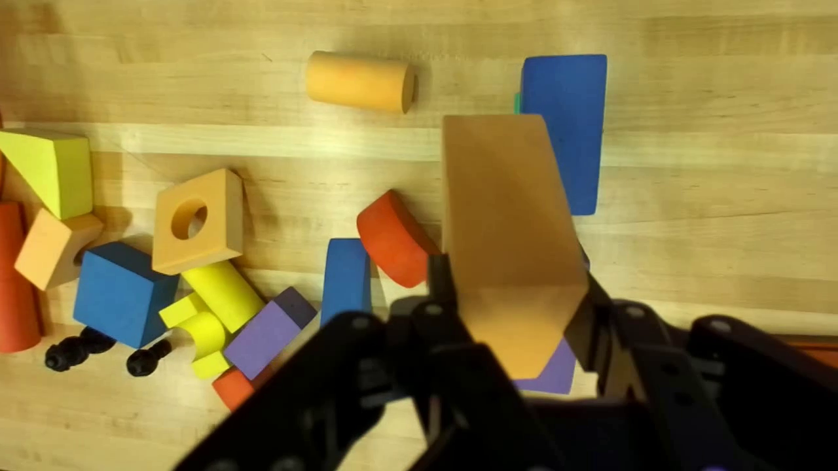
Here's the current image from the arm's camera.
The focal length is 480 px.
estimated depth of the natural-wood triangular block seen at (x=508, y=202): 0.148 m
camera depth of the blue block seen at (x=572, y=117): 0.222 m
the natural-wood triangular block seen at (x=508, y=202) width: 0.038 m
direct distance the natural-wood triangular block seen at (x=508, y=202)–the purple block seen at (x=556, y=375): 0.141 m
length (the natural-wood triangular block seen at (x=508, y=202)): 0.094 m
